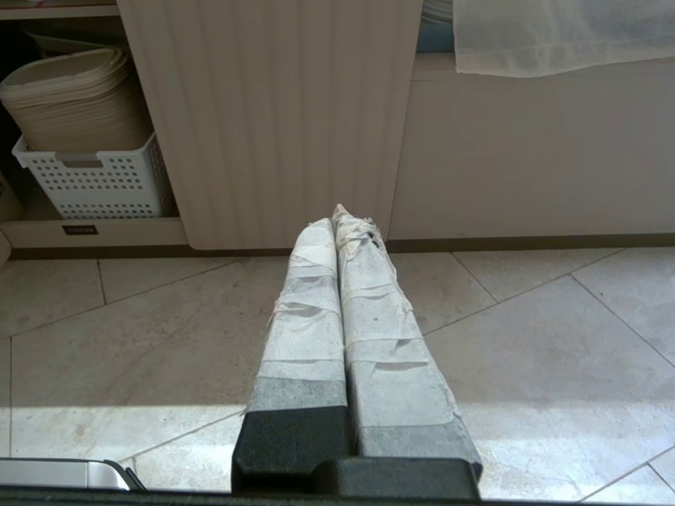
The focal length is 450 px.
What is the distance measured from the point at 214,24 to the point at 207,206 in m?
0.338

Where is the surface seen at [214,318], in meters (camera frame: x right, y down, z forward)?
(-0.242, 0.128, 0.864)

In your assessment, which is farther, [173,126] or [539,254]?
[539,254]

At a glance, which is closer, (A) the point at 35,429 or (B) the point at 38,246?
(A) the point at 35,429

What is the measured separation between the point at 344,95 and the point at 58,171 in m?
0.554

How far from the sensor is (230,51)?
2.075 ft

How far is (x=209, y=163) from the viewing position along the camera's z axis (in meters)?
0.770

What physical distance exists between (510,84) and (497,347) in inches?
17.60

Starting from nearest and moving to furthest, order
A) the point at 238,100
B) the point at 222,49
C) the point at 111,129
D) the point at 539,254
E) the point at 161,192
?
1. the point at 222,49
2. the point at 238,100
3. the point at 111,129
4. the point at 161,192
5. the point at 539,254

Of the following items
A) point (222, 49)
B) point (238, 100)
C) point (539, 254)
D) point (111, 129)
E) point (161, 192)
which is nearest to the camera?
point (222, 49)

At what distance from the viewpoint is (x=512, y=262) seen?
3.218 feet

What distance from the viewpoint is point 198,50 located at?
62.7cm

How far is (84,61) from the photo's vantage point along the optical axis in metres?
0.743

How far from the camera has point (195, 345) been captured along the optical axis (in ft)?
2.700

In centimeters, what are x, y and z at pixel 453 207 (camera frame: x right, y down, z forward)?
(22.1, -8.7, 89.6)

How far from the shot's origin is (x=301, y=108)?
70.6 cm

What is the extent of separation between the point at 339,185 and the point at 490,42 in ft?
1.061

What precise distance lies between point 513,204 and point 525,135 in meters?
0.157

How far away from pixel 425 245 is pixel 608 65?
441 mm

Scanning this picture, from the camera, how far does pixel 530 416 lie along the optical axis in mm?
753

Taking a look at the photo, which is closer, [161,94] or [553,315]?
[161,94]

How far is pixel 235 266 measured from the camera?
95.8cm

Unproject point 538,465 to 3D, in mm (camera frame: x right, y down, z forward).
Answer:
(300, 321, 702)
